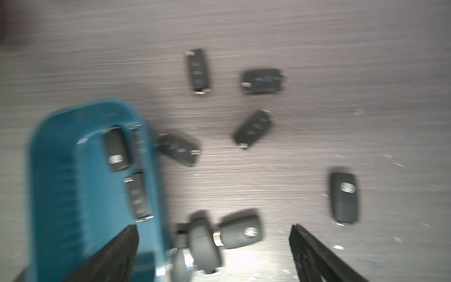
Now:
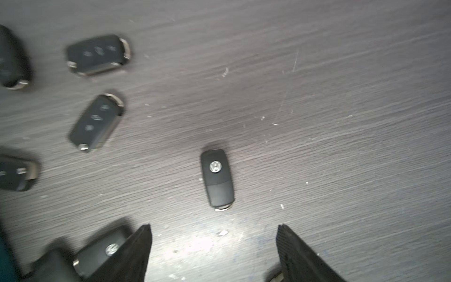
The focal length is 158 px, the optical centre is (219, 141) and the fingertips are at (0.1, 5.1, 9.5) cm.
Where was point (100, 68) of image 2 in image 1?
[263, 90]
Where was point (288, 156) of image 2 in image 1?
[408, 195]
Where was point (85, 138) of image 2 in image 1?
[245, 139]
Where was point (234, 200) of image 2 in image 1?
[356, 221]
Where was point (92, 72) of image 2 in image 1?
[255, 91]
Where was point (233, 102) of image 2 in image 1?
[362, 137]
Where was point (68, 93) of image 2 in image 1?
[230, 103]
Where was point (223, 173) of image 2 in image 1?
[352, 194]
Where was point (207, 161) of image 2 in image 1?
[339, 181]
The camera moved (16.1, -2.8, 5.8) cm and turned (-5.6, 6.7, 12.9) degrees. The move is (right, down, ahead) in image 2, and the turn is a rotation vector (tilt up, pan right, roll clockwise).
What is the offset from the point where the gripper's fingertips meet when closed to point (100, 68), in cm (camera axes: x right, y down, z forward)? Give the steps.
Match in image 1: (263, 90)
Lens distortion: small
With the camera's turn undone = (263, 90) rotated by (5.6, -6.7, -12.9) degrees = (231, 67)
Shift in x = 231 - 100 = 131 px
Pixels from centre = 231 - 219 = 12 px
Depth = (focal length * move right - pixels from centre * move ahead) / shift = (158 * 16.1 - 12 * 5.8) / 131 = (2543.8 - 69.6) / 131 = 2474.2 / 131 = 18.9 cm
Right of the camera ~ -14.3 cm
Down from the camera ~ -8.2 cm
Offset = (right, down, depth) - fingertips = (-14.3, -8.2, 18.9) - (0.1, 5.1, 9.5) = (-14.4, -13.3, 9.4) cm
Between the fingers? no
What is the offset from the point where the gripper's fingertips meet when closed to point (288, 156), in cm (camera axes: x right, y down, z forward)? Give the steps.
Match in image 1: (408, 195)
Lens distortion: small
With the camera's turn undone = (408, 195) rotated by (5.6, -6.7, -12.9) degrees = (371, 138)
Shift in x = 371 - 288 = 83 px
Pixels from centre = 371 - 219 = 152 px
Depth = (focal length * move right - pixels from centre * move ahead) / shift = (158 * 16.1 - 152 * 5.8) / 83 = (2543.8 - 881.6) / 83 = 1662.2 / 83 = 20.0 cm
Right of the camera ~ 8.8 cm
Down from the camera ~ 1.7 cm
Offset = (right, down, depth) - fingertips = (8.8, 1.7, 20.0) - (0.1, 5.1, 9.5) = (8.7, -3.4, 10.5) cm
Between the fingers? no
